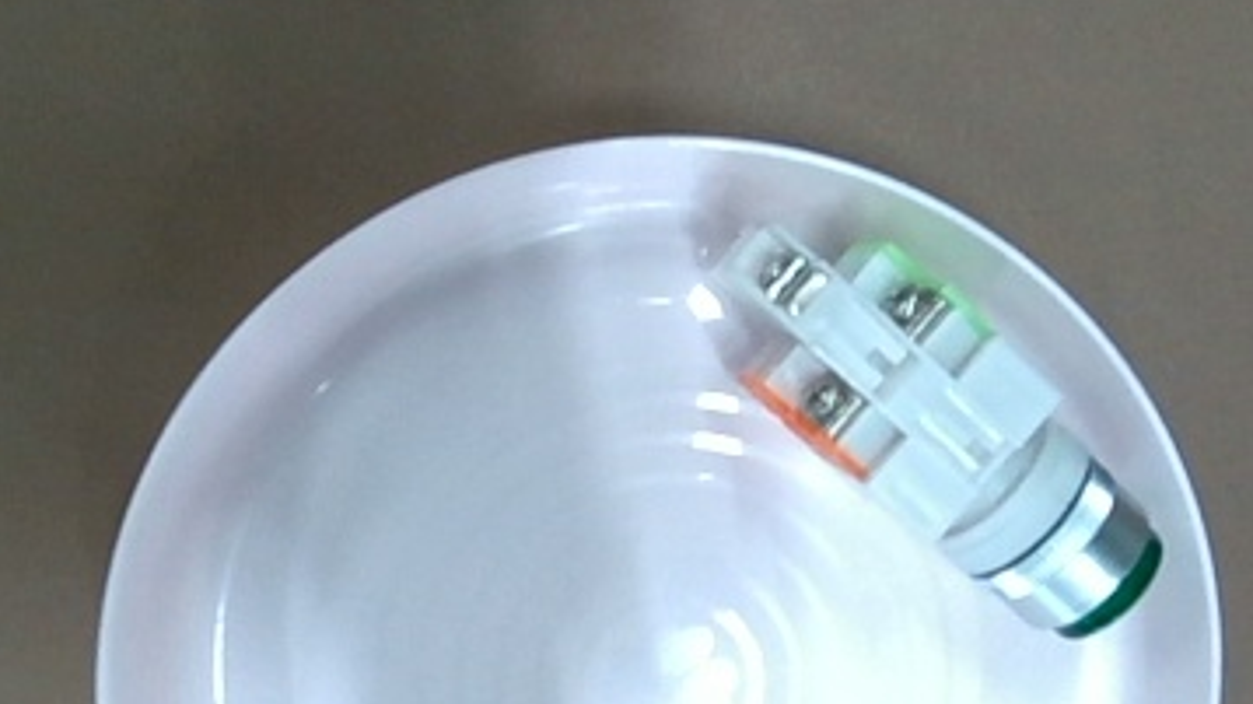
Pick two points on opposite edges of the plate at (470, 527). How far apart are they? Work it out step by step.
True size ≈ 18.1 cm
Edge pixels: (108, 591), (1221, 635)
Size in the image = √((1221 − 108)² + (635 − 591)²) = 1114 px
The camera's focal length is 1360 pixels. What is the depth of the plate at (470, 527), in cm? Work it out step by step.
Distance from the camera = focal length × true size ÷ size in the image = 1360 × 18.1 ÷ 1114 = 22.1 cm
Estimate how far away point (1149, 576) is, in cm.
21.1
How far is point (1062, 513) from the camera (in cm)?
20.5
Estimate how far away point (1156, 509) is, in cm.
22.2
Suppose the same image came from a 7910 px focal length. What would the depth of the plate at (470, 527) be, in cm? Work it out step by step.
Distance from the camera = focal length × true size ÷ size in the image = 7910 × 18.1 ÷ 1114 = 128.5 cm
